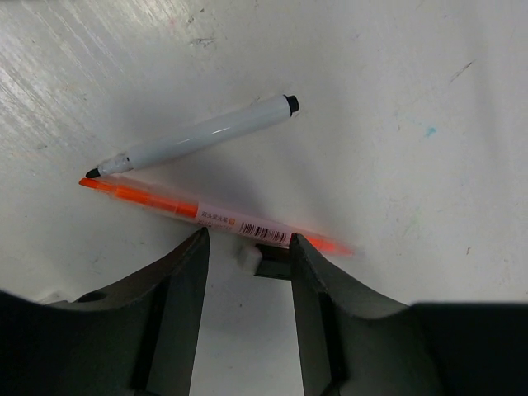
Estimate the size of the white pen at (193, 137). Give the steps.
Real span ≈ 9.1 cm
Opposite edges: (86, 174), (298, 102)
Span in pixels = √((298 - 86)² + (174 - 102)²) = 224 px
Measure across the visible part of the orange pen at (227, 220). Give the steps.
Real span ≈ 13.8 cm
Opposite edges: (84, 178), (345, 255)
Span in pixels = √((345 - 84)² + (255 - 178)²) = 272 px
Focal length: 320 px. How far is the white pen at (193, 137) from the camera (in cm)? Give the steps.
Depth = focal length × real span / span in pixels = 320 × 9.1 / 224 = 13.0 cm
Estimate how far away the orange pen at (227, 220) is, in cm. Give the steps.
Depth = focal length × real span / span in pixels = 320 × 13.8 / 272 = 16.2 cm
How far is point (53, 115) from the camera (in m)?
0.114
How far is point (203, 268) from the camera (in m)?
0.131
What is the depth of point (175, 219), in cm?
14.4
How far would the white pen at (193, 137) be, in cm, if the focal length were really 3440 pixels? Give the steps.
Depth = focal length × real span / span in pixels = 3440 × 9.1 / 224 = 139.8 cm
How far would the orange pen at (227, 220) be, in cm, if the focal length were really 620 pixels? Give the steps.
Depth = focal length × real span / span in pixels = 620 × 13.8 / 272 = 31.5 cm
